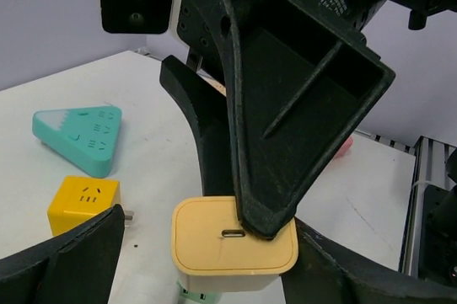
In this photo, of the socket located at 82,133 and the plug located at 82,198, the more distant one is the socket.
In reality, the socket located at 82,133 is 10.2 cm wide.
